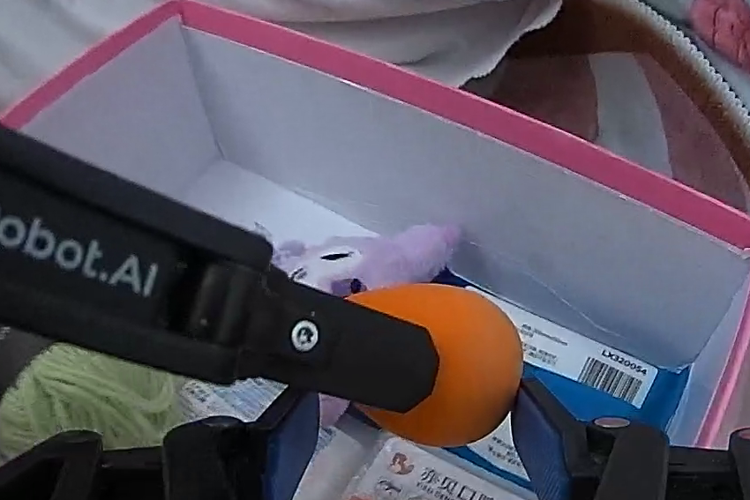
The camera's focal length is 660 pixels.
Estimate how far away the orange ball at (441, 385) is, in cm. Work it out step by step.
Actual size ≈ 3.5 cm
Edges: (432, 284), (448, 446)
Size in pixels = √((448 − 432)² + (446 − 284)²) = 163 px
Depth = focal length × actual size ÷ size in pixels = 660 × 3.5 ÷ 163 = 14.2 cm
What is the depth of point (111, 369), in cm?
21.4
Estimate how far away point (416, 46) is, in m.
0.340
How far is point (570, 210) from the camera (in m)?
0.234
